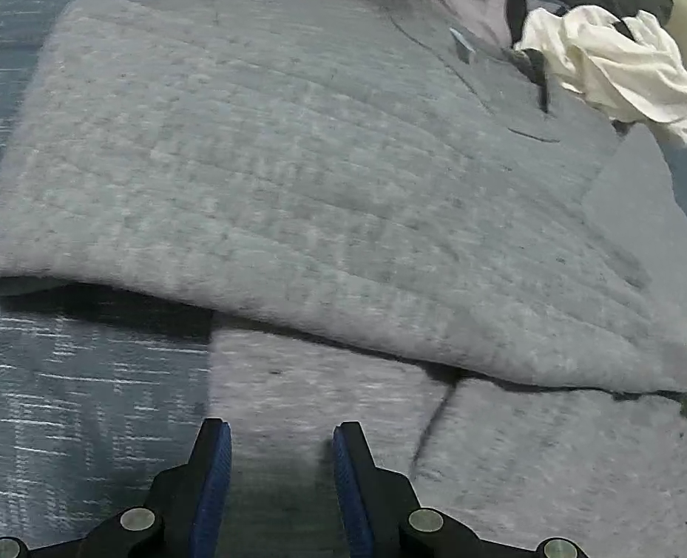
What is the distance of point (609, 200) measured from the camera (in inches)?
11.85

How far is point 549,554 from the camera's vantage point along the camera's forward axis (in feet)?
0.221

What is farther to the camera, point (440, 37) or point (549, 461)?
point (440, 37)

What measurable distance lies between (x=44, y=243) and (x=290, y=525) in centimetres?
11.2

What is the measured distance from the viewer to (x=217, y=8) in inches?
9.18

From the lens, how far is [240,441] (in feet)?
0.424

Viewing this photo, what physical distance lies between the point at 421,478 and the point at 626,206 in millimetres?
292

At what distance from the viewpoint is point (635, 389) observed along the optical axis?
0.664 ft

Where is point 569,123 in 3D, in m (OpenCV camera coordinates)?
(0.204, -0.138, 0.355)

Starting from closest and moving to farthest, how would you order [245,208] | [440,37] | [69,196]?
[69,196] → [245,208] → [440,37]

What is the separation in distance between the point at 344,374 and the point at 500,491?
75mm

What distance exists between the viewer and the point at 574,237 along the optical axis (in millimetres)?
245

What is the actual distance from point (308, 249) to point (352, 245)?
0.018 metres

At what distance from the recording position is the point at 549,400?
0.179 meters

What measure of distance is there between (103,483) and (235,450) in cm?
4.2

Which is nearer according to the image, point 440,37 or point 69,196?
point 69,196

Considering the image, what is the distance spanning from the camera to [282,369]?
5.64 inches

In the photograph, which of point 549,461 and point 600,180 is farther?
point 600,180

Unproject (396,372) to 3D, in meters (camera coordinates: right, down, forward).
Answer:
(0.019, 0.033, 0.159)

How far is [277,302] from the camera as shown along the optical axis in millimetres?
138

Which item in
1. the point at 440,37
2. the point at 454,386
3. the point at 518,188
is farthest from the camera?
the point at 440,37

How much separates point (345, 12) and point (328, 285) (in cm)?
22.7

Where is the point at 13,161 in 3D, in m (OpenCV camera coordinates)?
(-0.112, -0.044, 0.124)
